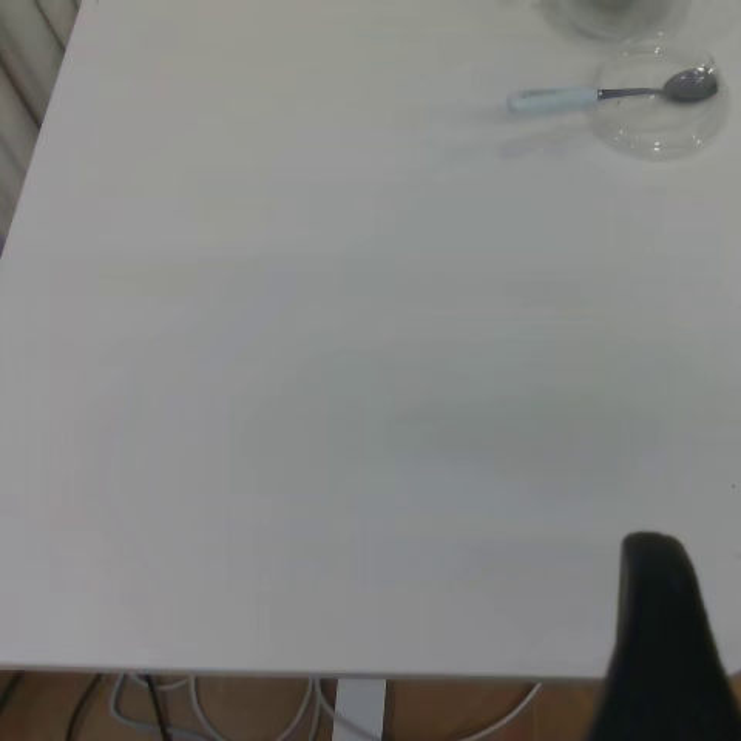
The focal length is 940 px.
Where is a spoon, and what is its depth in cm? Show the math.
Pixel: (690, 85)
Endpoints: (509, 109), (717, 82)
Size in pixels = √((717 − 509)² + (109 − 82)²) = 210 px
Real size ≈ 13.2 cm
Depth = focal length × real size / size in pixels = 940 × 13.2 / 210 = 59.1 cm
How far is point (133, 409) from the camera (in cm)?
50.6
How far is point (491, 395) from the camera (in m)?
0.51
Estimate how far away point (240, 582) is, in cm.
46.5
